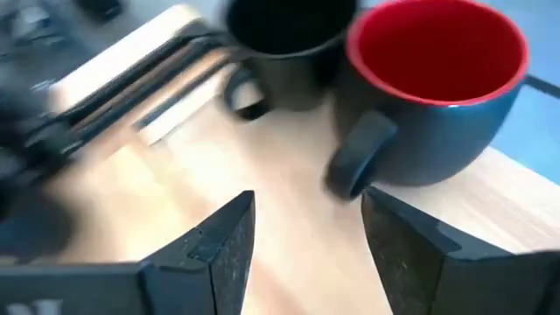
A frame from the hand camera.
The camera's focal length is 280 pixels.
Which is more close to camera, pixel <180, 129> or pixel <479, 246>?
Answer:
Pixel <479, 246> sits closer.
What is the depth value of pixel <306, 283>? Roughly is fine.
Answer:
Maybe 24cm.
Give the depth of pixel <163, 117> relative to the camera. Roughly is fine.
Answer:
Approximately 51cm.
